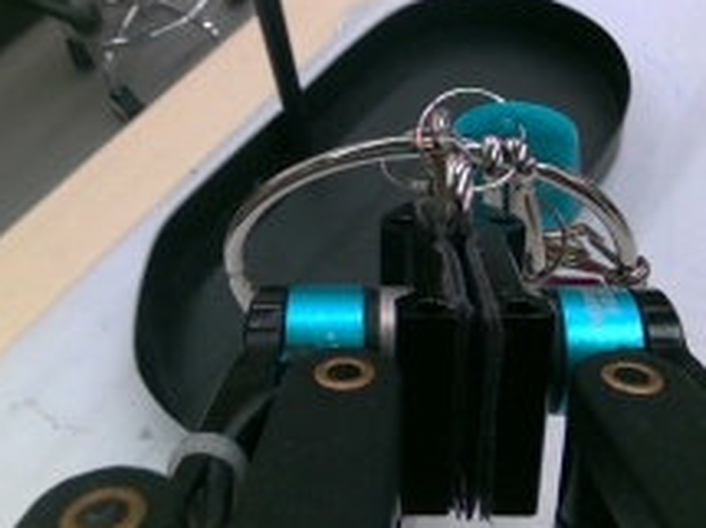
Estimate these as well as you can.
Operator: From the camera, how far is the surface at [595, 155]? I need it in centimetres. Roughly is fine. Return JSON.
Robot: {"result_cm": 36}
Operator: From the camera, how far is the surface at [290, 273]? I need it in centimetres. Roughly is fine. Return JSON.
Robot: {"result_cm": 35}
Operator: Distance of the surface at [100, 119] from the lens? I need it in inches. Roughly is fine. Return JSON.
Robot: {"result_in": 55}
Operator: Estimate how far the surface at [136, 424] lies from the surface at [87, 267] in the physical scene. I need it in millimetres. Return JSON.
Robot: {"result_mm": 111}
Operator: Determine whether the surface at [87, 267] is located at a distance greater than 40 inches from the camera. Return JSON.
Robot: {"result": false}
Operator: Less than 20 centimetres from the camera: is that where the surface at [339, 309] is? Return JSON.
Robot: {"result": true}
